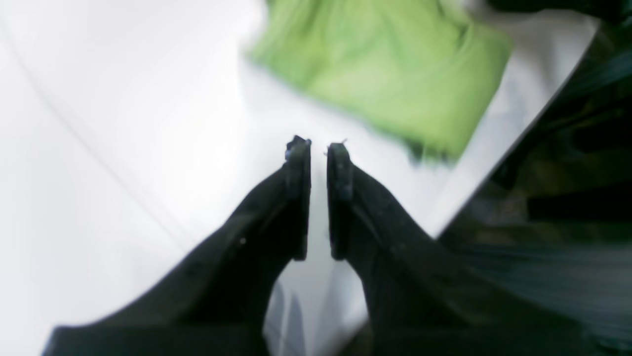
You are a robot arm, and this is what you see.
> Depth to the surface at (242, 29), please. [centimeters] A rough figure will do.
approx. 21 cm
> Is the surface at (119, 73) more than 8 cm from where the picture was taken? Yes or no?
yes
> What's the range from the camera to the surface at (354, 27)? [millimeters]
approx. 225 mm
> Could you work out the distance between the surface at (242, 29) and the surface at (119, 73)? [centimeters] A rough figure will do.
approx. 10 cm
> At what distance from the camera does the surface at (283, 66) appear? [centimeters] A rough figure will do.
approx. 21 cm
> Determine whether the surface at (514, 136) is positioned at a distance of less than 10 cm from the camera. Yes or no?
no
